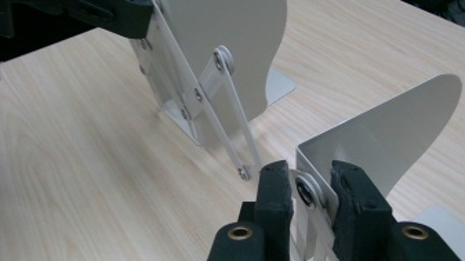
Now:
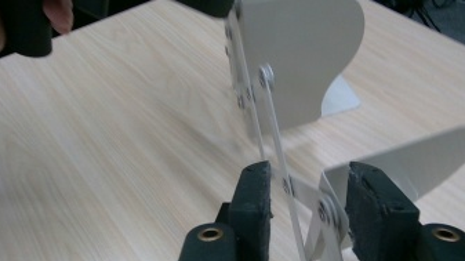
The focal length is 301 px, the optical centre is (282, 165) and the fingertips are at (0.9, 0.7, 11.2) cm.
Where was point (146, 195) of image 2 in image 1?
[149, 189]
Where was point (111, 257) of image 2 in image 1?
[108, 251]
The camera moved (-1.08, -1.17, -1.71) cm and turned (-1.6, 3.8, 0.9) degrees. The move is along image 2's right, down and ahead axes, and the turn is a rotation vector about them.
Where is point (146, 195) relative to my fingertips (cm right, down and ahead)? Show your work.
In image 1: (149, 189)
Lens distortion: small
With the camera's turn undone = (149, 189) rotated by (1.6, -3.8, -0.9) degrees = (125, 184)
Disparity in x = 125 - 146 = -21 px
Pixels from centre = 125 - 282 = -157 px
Depth = (focal length * move right - pixels from centre * move ahead) / disparity = (301 * (-1.08) - (-157) * (-1.71)) / (-21) = (-325.08 - 268.47) / (-21) = -593.55 / (-21) = 28.3 cm
Right of the camera = (x - centre x) * depth / focal length = (146 - 282) * 28.3 / 301 = -12.8 cm
Down from the camera = (y - centre y) * depth / focal length = (195 - 165) * 28.3 / 301 = 2.8 cm
Offset = (right, down, depth) - fingertips = (-12.8, 2.8, 28.3) - (0.9, 0.7, 11.2) = (-13.7, 2.1, 17.1) cm
Between the fingers? no
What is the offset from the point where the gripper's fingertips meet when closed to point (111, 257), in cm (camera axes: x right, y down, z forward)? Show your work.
In image 1: (108, 251)
Lens distortion: small
With the camera's turn undone = (108, 251) rotated by (1.6, -3.8, -0.9) degrees = (83, 248)
Disparity in x = 83 - 111 = -28 px
Pixels from centre = 83 - 282 = -199 px
Depth = (focal length * move right - pixels from centre * move ahead) / disparity = (301 * (-1.08) - (-199) * (-1.71)) / (-28) = (-325.08 - 340.29) / (-28) = -665.37 / (-28) = 23.8 cm
Right of the camera ~ -13.7 cm
Down from the camera ~ 7.4 cm
Offset = (right, down, depth) - fingertips = (-13.7, 7.4, 23.8) - (0.9, 0.7, 11.2) = (-14.6, 6.7, 12.6) cm
Between the fingers? no
